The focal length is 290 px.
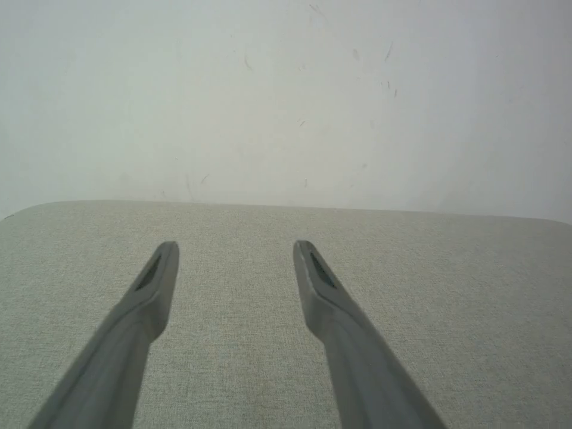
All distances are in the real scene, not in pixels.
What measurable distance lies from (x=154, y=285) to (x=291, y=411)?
17.9 centimetres

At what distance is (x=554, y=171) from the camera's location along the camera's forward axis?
755mm

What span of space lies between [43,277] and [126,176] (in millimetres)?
358

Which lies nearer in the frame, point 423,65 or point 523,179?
point 423,65

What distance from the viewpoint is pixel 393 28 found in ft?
1.789

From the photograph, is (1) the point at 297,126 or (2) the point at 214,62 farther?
(1) the point at 297,126

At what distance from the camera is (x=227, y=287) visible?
0.961 ft

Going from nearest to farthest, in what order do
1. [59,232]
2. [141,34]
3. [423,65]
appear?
[59,232], [141,34], [423,65]

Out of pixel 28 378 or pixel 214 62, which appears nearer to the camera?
pixel 28 378

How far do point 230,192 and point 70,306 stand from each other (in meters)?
0.430

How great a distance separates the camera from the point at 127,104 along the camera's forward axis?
52.7 centimetres

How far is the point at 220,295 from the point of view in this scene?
282mm

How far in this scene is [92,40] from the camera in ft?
1.524

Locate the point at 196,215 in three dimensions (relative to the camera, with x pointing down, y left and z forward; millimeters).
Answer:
(3, 137, 437)

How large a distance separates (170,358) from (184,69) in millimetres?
492

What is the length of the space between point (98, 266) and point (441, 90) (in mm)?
677

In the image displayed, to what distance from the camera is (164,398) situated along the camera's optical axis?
0.199m

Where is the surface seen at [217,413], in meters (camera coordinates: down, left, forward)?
(0.136, 0.047, 0.198)

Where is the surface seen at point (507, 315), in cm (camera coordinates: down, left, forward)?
(9.9, -21.6, 31.2)

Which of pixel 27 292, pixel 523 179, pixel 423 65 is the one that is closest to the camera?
pixel 27 292

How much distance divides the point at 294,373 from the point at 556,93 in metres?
0.801

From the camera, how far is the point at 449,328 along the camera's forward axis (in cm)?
28.6

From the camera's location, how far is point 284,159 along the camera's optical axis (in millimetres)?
633
